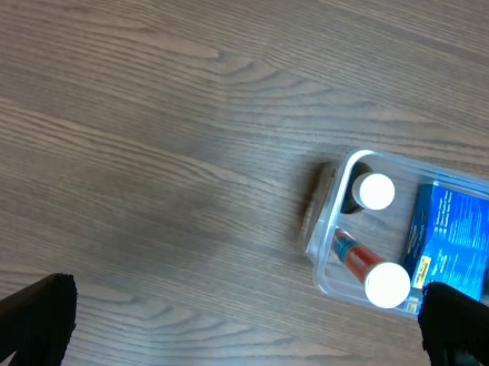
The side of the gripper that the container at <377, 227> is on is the right.
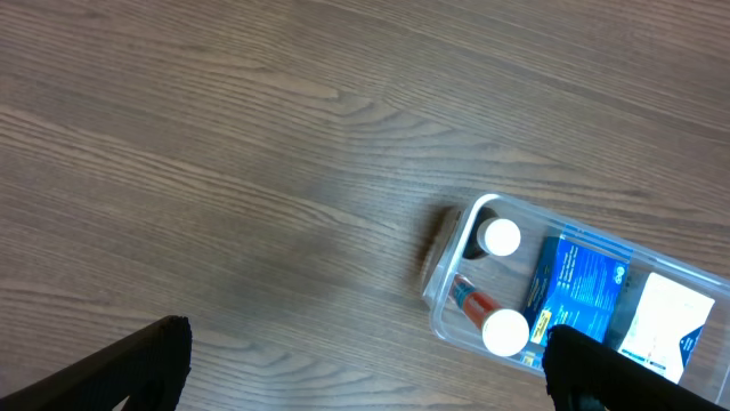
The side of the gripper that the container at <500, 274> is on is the right.
